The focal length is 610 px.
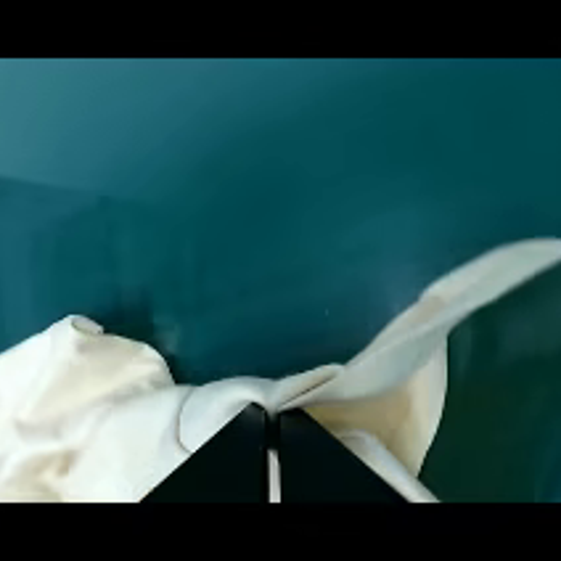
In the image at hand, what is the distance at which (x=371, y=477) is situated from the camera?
0.371 feet

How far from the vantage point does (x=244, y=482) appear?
0.374ft

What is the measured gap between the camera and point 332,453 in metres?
0.124

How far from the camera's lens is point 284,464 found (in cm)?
12.3

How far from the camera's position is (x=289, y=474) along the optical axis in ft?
0.386

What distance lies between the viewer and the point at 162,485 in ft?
0.357

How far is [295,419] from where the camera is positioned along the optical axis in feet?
0.474

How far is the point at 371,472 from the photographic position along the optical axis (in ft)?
0.381
